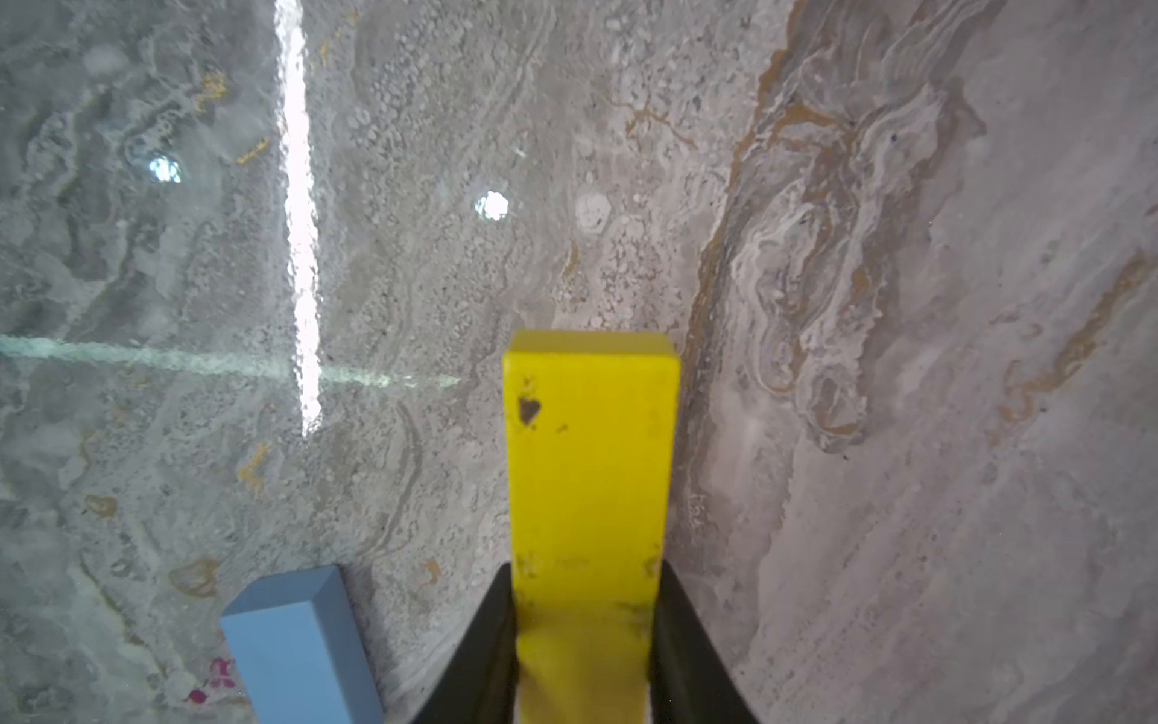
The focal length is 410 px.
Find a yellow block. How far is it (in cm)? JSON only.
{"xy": [588, 385], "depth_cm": 6.4}
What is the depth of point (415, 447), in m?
0.127
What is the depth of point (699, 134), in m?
0.114
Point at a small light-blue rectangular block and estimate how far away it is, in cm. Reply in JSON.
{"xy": [287, 622], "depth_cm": 12.0}
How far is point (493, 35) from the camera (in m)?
0.106
